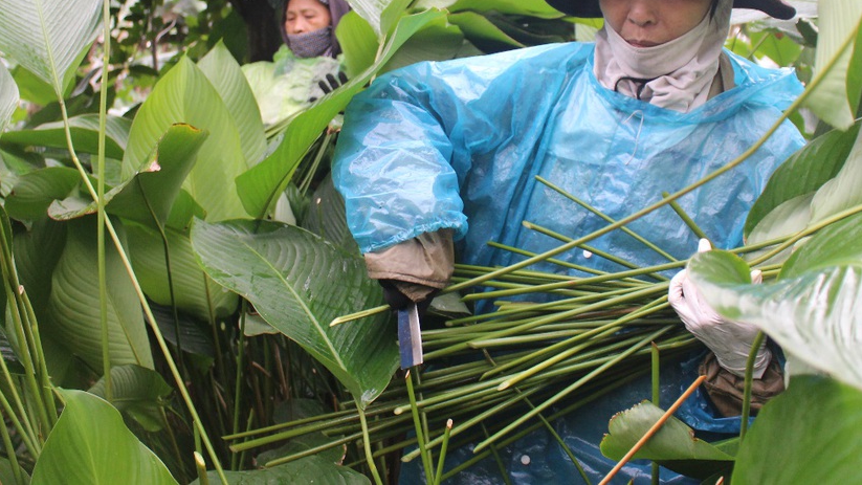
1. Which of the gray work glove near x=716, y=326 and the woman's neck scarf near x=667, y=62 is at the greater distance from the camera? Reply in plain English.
Comparing how far the gray work glove near x=716, y=326 and the woman's neck scarf near x=667, y=62 are from the camera, the farther is the woman's neck scarf.
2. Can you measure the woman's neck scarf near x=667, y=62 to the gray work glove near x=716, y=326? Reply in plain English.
Measured point to point, the woman's neck scarf near x=667, y=62 and the gray work glove near x=716, y=326 are 43 cm apart.
